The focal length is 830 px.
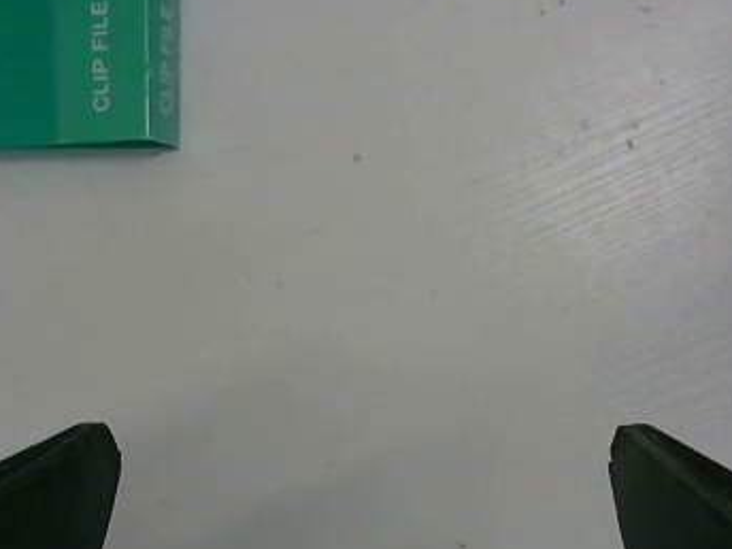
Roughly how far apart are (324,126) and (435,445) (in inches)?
4.99

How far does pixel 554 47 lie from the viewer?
31.0 cm

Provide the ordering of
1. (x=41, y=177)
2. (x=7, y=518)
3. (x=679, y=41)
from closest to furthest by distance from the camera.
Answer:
(x=7, y=518) < (x=679, y=41) < (x=41, y=177)

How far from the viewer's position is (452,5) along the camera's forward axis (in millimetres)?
315

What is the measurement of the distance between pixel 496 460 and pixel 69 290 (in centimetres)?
17.7

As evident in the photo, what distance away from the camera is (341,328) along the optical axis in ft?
1.03

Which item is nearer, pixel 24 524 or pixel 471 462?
pixel 24 524

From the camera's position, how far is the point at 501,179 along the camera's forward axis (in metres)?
0.31

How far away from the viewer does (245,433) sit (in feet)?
1.04

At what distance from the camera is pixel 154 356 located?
322 mm

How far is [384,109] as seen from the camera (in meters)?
0.32

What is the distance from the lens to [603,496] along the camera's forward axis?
0.30m

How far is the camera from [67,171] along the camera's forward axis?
1.075 feet

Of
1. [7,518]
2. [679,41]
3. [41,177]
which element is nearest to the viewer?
[7,518]

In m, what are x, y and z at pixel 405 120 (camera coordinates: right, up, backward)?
(0.015, 0.057, -0.315)

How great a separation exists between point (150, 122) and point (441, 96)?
0.11 meters

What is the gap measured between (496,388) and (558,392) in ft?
0.07

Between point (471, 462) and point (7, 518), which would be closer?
point (7, 518)

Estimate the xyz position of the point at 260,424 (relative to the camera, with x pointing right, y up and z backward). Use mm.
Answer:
(-40, -58, -316)

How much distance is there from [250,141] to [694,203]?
166 mm

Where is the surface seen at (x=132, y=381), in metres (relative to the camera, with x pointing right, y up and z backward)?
(-0.090, -0.042, -0.322)

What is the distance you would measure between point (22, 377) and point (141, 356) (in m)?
0.05

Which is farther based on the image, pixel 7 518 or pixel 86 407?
pixel 86 407
